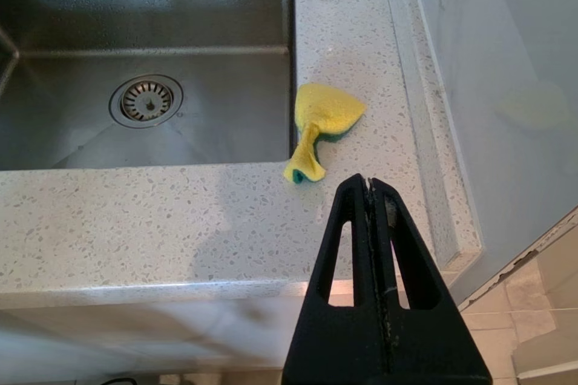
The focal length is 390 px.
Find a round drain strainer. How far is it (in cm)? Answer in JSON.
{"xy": [147, 98], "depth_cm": 62.0}
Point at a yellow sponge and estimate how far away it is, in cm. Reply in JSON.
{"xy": [327, 110], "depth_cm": 29.6}
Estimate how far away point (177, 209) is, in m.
0.27
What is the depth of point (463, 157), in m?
0.24
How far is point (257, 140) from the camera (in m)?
0.58
